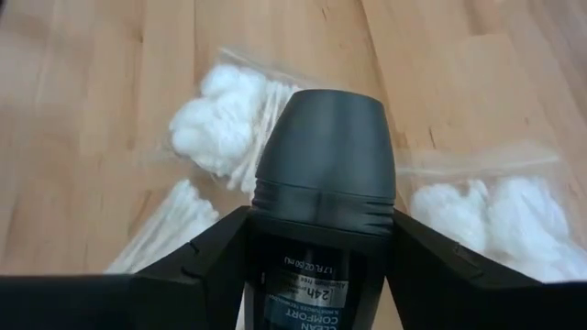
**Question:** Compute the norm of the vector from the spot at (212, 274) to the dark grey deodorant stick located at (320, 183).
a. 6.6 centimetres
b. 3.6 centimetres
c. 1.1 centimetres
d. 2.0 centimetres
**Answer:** b

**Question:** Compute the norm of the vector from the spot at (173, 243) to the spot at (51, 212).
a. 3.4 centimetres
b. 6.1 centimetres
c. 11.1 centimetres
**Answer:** c

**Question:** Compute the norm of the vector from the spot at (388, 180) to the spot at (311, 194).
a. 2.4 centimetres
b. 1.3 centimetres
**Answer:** a

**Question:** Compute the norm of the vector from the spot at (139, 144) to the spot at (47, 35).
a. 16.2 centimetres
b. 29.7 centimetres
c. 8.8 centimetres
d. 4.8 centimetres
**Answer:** a

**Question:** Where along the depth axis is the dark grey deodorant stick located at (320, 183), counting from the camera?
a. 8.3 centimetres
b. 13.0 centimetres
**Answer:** a

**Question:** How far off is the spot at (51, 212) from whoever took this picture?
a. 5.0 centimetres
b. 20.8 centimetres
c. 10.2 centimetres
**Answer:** b

